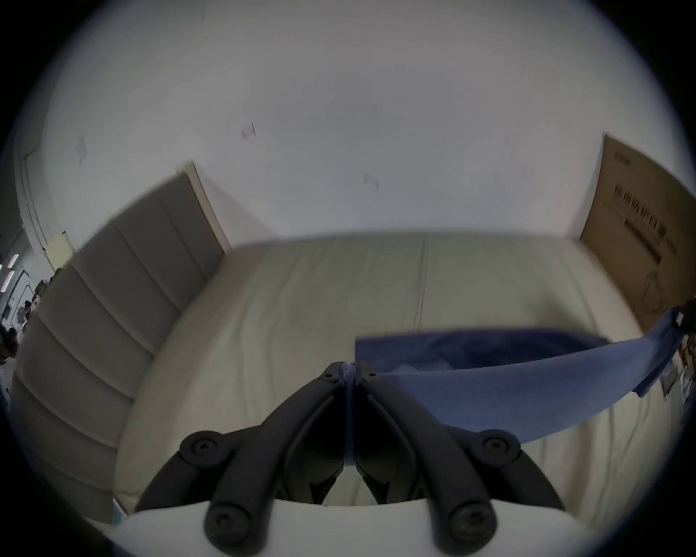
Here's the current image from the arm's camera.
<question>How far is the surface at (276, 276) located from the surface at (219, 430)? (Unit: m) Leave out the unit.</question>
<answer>0.39</answer>
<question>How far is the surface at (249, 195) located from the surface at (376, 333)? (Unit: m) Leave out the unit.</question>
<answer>0.58</answer>
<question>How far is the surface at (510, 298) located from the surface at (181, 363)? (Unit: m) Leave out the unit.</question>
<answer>0.75</answer>
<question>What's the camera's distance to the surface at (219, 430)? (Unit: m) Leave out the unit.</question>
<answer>0.24</answer>
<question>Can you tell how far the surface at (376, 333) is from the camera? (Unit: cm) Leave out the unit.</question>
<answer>36</answer>
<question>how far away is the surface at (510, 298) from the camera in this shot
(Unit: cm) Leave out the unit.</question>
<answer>36</answer>
